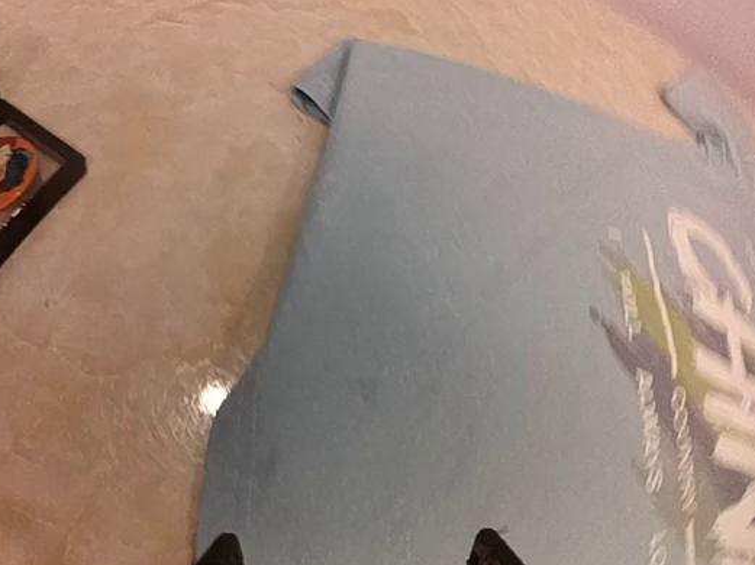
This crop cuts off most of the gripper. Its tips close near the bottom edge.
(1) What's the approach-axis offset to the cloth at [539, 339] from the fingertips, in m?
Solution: Still 0.147 m.
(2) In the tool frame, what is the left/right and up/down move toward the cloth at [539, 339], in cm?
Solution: Go 9.4 cm to the right and 3.7 cm down.
